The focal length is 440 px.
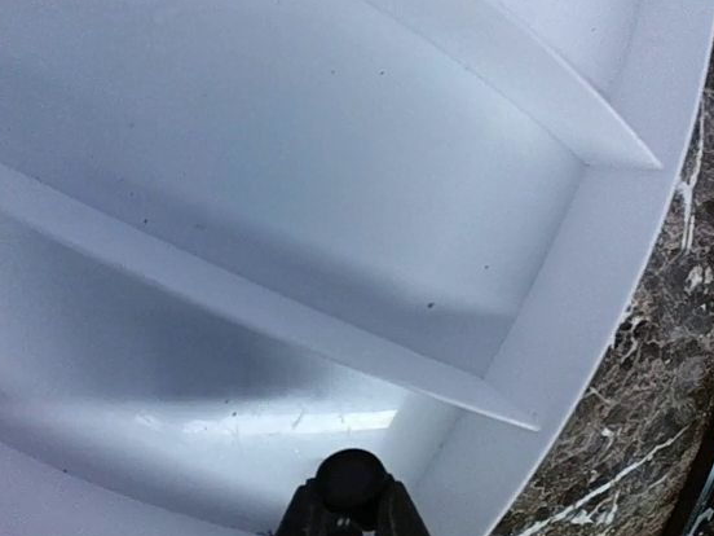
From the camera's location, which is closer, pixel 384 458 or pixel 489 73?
pixel 489 73

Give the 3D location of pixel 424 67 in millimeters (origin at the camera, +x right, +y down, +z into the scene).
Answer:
(18, -52, 108)

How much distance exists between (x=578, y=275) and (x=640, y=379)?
95 mm

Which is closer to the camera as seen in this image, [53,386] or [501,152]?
[53,386]

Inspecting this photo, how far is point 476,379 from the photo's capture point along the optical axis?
0.426 ft

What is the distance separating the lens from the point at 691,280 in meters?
0.166

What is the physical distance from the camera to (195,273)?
0.096 meters

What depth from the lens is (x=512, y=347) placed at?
13.0 centimetres

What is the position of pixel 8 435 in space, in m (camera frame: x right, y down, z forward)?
(-0.101, 0.049, 0.095)

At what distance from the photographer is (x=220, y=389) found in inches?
4.38

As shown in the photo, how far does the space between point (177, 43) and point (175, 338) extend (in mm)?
72

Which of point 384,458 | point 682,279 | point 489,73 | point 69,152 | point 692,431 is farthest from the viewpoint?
point 692,431

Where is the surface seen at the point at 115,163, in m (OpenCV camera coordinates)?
(-0.056, -0.024, 0.092)

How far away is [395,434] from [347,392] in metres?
0.023

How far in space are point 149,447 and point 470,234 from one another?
10.9 centimetres

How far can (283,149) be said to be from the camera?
10.3cm

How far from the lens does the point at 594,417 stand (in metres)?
0.163

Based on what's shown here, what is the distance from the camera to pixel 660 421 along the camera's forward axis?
18.4 cm

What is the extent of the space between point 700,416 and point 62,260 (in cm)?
31.3

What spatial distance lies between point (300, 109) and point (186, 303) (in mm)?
55

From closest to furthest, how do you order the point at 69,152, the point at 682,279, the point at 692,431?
the point at 69,152 < the point at 682,279 < the point at 692,431

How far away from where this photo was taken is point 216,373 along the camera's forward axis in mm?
110

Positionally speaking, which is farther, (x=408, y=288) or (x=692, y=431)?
(x=692, y=431)
